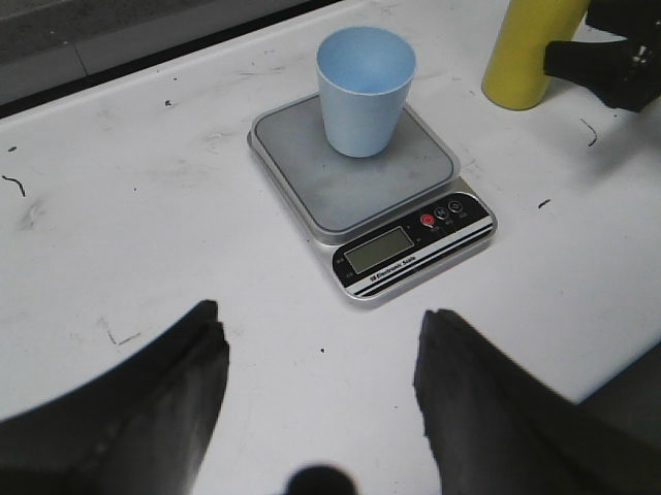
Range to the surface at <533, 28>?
445 mm
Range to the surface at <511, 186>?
465 mm
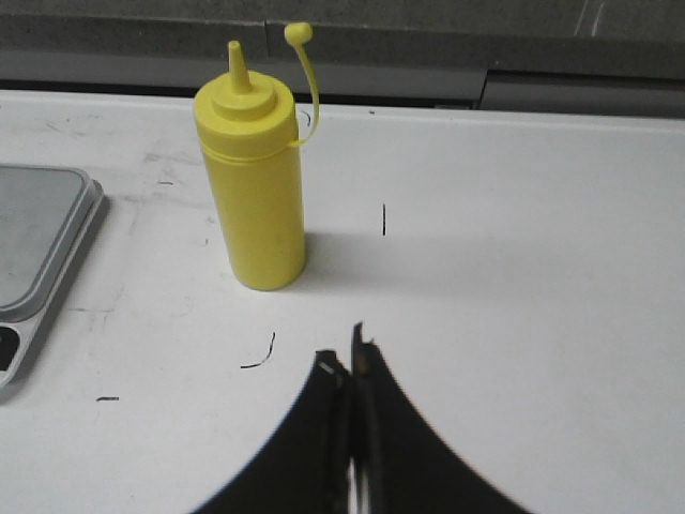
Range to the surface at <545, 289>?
429 mm
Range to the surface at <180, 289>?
423 mm
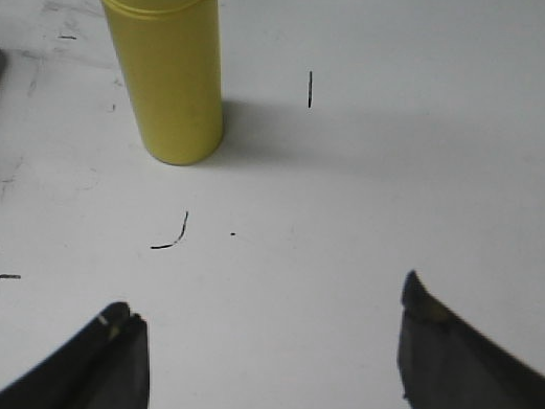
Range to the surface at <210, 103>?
338 mm
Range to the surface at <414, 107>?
420 mm
